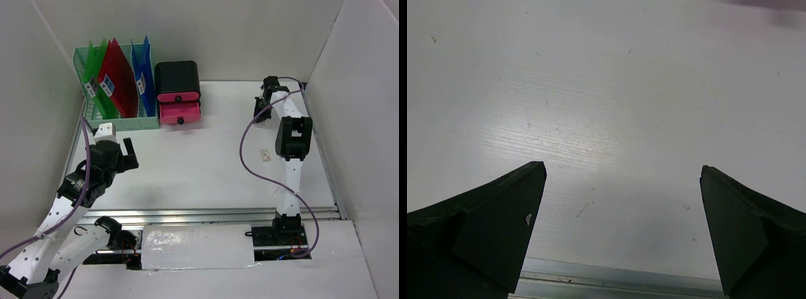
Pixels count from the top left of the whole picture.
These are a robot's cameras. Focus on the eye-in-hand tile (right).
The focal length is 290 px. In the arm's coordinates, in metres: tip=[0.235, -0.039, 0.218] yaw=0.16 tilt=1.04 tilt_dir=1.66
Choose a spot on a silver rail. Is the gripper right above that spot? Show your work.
Silver rail: at (618, 282)
Where the gripper would land: (606, 177)
Error right in the image ≈ 0.015 m
Error up in the image ≈ -0.126 m
Image right, in the arm's axes = (cos(yaw), sin(yaw)) = (cos(0.16), sin(0.16)) = (0.987, 0.159)
Image up, in the arm's axes = (-sin(yaw), cos(yaw)) = (-0.159, 0.987)
Move = error right * image right + error up * image up = 0.015 * (0.987, 0.159) + (-0.126) * (-0.159, 0.987) = (0.035, -0.122) m
New position = tip + move = (0.235, -0.039) + (0.035, -0.122) = (0.270, -0.161) m
Distance to move = sqrt(0.035^2 + (-0.122)^2) = 0.127 m
Lined up (within 0.02 m)? 0.127 >= 0.02, so no
